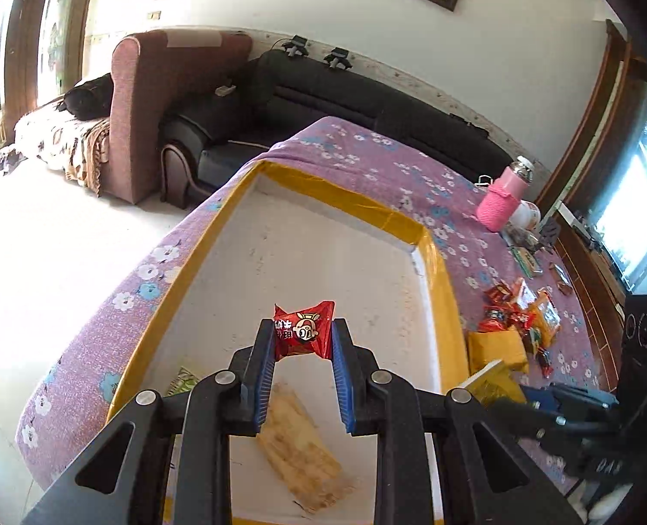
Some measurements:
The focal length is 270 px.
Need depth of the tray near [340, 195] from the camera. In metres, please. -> Approx. 0.301 metres
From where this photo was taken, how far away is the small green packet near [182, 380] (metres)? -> Approx. 0.133 metres
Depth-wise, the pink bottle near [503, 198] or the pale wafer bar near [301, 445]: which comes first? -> The pale wafer bar
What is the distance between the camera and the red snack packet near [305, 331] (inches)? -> Approx. 4.5 inches
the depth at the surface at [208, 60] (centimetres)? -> Approx. 99.4 centimetres
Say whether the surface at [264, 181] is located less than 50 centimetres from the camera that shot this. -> Yes
